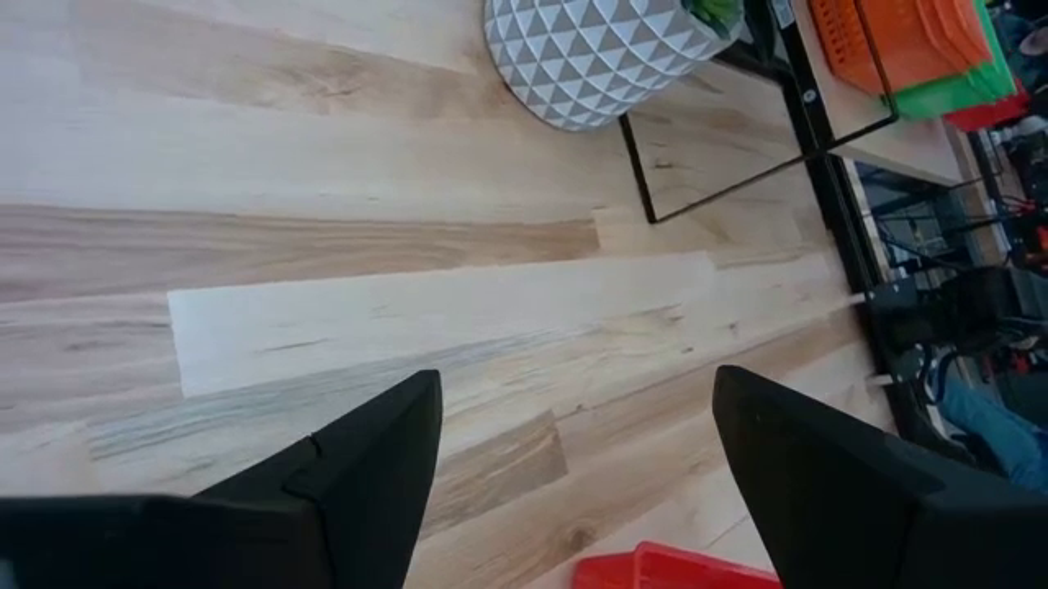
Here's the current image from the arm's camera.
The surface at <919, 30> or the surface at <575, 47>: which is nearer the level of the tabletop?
the surface at <575, 47>
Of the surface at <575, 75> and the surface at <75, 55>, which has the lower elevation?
the surface at <75, 55>
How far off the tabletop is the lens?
approximately 24.8 cm
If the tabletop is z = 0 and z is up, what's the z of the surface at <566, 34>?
approximately 6.3 cm
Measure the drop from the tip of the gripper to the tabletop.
approximately 16.8 cm
